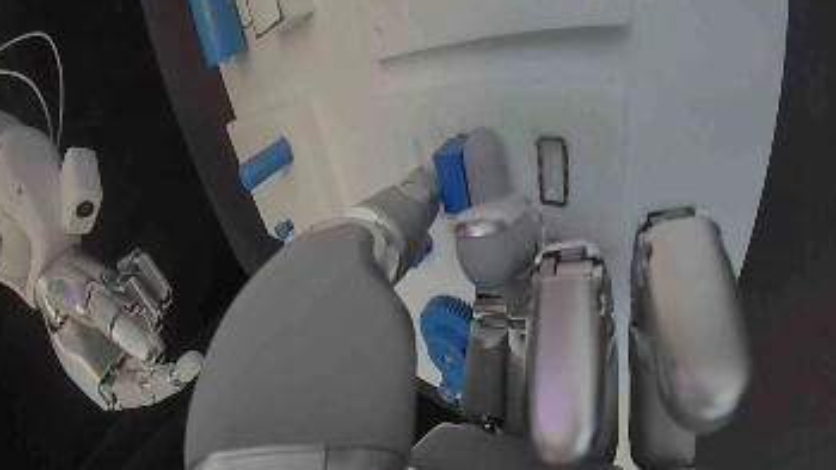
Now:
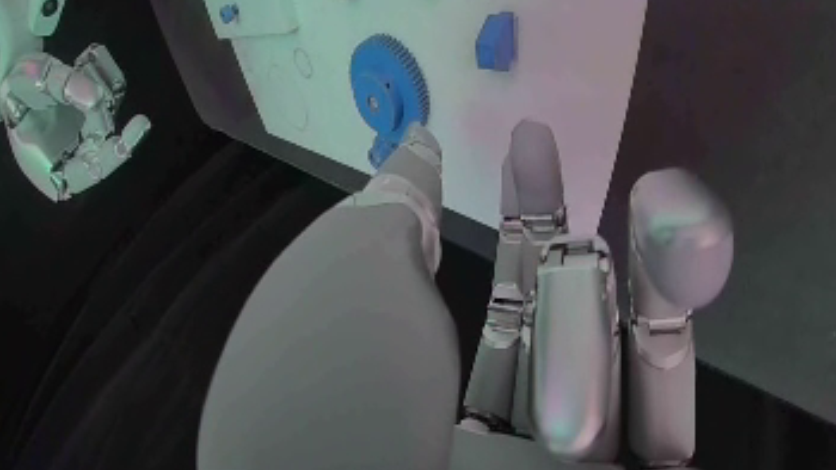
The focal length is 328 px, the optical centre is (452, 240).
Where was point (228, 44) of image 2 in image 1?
[277, 236]
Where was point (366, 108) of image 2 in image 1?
[441, 363]
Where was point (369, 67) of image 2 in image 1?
[442, 331]
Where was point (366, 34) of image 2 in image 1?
[437, 293]
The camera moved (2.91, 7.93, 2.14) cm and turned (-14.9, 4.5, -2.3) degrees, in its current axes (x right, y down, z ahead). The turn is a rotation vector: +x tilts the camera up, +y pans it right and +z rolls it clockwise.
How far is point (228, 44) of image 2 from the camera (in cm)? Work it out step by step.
In image 1: (277, 236)
Lens distortion: too large to triangulate
Depth by eye ≈ 29.0 cm
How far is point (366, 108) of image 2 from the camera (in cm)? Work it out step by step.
In image 1: (441, 363)
Lens distortion: too large to triangulate
Depth by eye ≈ 20.8 cm
